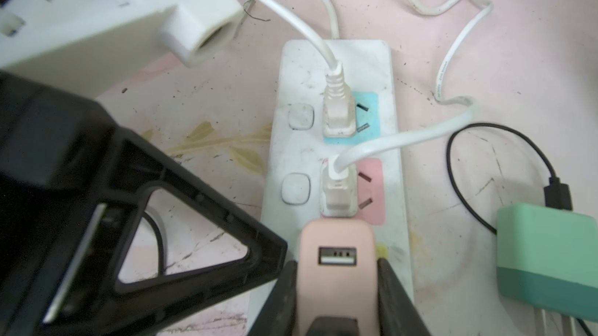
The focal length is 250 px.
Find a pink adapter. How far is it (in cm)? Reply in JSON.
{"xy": [335, 251], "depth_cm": 8.3}
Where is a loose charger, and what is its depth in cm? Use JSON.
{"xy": [549, 251], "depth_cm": 12.2}
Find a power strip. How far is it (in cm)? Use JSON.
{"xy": [366, 69], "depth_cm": 17.2}
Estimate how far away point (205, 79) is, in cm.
19.9
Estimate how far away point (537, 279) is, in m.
0.119
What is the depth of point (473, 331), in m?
0.133
